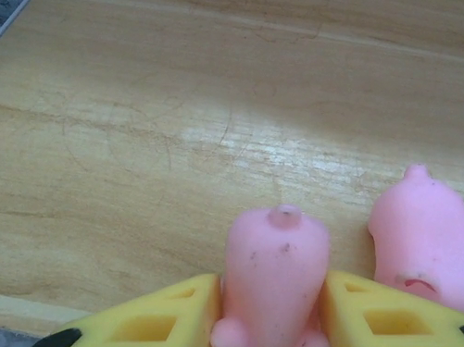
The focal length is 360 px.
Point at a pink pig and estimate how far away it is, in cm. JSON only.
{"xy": [268, 334], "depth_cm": 8.0}
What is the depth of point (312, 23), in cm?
17.6
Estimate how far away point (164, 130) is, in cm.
14.1
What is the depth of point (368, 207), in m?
0.129
